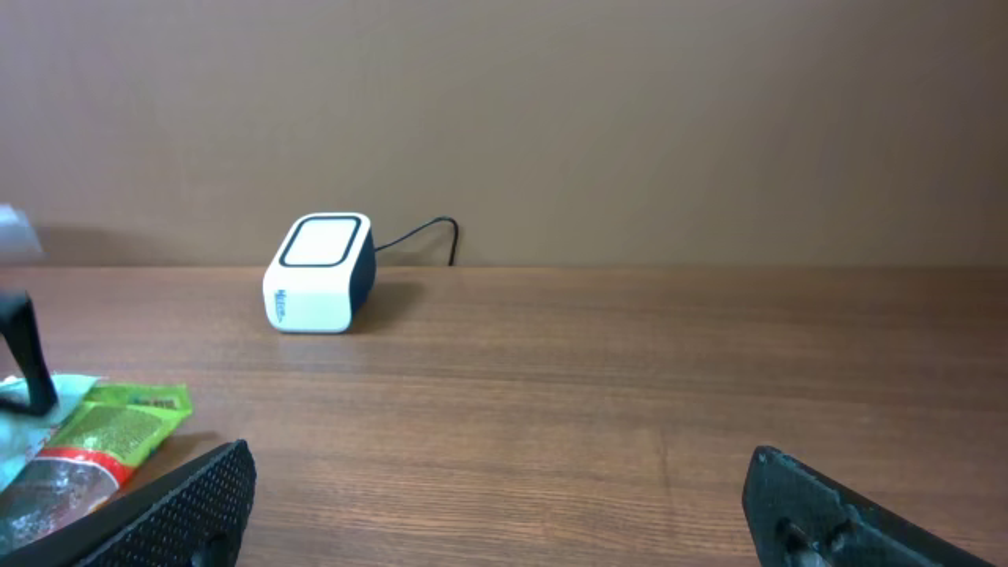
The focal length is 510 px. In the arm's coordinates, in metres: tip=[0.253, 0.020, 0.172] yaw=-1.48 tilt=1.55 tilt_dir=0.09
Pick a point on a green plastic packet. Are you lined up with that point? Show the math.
Green plastic packet: at (128, 415)
Where the gripper would land, going straight down: below the image
Gap right in the image: about -0.263 m
Gap up in the image: about 0.205 m
Image right, in the arm's axes = (cos(yaw), sin(yaw)) = (cos(-1.48), sin(-1.48)) = (0.091, -0.996)
Image up, in the arm's axes = (-sin(yaw), cos(yaw)) = (0.996, 0.091)
Move = gap right * image right + gap up * image up = -0.263 * (0.091, -0.996) + 0.205 * (0.996, 0.091) = (0.180, 0.281) m
Goal = tip + move = (0.253, 0.020) + (0.180, 0.281) = (0.433, 0.301) m
Length of the move = sqrt(0.180^2 + 0.281^2) = 0.334 m
Lined up (within 0.02 m)? 0.334 >= 0.02, so no
